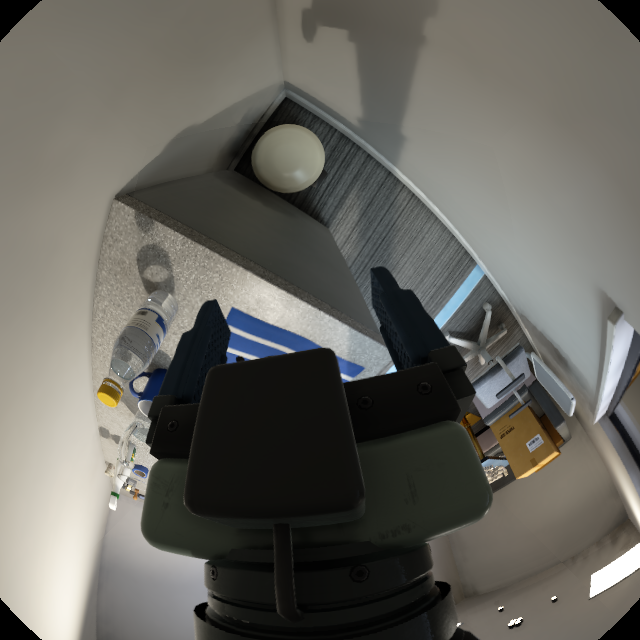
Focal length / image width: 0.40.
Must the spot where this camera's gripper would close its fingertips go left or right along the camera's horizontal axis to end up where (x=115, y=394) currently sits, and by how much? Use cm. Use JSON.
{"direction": "left", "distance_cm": 23.1}

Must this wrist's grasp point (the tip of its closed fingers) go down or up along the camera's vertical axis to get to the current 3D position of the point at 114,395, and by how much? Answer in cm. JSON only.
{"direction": "down", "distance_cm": 10.2}

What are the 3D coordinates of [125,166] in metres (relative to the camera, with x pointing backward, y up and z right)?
(-0.263, 0.237, -0.301)

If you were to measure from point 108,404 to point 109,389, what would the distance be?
2.6cm

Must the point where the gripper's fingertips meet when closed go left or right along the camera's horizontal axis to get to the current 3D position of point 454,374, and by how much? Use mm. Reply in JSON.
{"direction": "right", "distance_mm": 62}

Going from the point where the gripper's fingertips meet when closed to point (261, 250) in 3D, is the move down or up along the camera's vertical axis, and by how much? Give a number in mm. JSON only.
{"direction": "up", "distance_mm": 125}

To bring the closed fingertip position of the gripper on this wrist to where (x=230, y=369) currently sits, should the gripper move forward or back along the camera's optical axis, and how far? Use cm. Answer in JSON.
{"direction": "back", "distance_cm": 10.2}

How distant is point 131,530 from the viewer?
3.646 feet

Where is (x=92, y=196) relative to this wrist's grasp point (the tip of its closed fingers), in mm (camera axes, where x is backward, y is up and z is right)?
(-68, 160, -302)

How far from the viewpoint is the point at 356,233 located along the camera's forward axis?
1280 mm

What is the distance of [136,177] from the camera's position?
31.7 cm

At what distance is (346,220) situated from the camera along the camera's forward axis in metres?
1.234

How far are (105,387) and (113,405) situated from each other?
2.6 centimetres

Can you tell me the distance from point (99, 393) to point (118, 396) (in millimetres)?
26

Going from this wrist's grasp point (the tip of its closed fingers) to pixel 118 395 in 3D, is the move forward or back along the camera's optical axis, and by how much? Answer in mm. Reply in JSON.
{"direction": "forward", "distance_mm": 77}

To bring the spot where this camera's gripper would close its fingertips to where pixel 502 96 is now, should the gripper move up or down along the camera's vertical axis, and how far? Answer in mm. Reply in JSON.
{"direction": "up", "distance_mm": 290}

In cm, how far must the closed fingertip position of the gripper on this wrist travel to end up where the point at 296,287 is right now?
30.1

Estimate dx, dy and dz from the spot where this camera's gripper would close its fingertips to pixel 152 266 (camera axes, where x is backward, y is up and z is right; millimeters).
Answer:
(-202, 78, -266)

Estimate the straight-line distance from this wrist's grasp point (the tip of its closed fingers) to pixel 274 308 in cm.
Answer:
28.4

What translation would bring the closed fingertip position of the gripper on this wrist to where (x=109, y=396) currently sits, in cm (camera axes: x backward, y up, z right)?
(-6.4, -10.2, -23.4)
